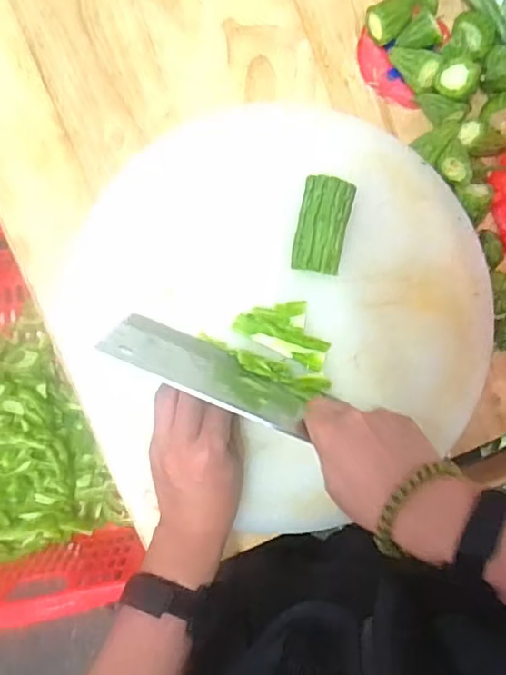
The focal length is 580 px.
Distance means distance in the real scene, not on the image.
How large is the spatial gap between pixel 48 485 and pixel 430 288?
0.562 m

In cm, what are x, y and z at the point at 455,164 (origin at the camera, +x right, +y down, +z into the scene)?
(18.5, -15.5, 52.1)

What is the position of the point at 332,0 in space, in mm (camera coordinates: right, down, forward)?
(76, -309, 557)

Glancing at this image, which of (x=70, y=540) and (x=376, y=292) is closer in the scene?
(x=376, y=292)

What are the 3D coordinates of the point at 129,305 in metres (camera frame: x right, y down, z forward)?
(-0.102, -0.025, 0.512)

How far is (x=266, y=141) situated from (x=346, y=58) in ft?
0.393

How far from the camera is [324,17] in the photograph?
55.7 cm

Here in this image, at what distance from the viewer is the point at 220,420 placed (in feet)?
1.480

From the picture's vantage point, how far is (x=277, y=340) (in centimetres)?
50.8

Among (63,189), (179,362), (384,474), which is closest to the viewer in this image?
(384,474)

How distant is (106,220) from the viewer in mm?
509

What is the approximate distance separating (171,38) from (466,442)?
0.471 meters

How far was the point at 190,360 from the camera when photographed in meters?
0.482

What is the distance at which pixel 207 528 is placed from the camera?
0.444m

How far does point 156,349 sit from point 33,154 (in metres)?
0.218

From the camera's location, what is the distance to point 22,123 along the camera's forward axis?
21.71 inches

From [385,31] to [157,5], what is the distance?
0.672 feet

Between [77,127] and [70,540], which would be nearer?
[77,127]

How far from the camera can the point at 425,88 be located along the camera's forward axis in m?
0.543

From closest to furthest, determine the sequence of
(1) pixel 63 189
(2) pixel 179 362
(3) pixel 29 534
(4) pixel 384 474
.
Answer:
(4) pixel 384 474 → (2) pixel 179 362 → (1) pixel 63 189 → (3) pixel 29 534

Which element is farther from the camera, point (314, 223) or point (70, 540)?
point (70, 540)

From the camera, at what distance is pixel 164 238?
1.667 ft

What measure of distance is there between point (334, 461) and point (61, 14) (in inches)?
17.89
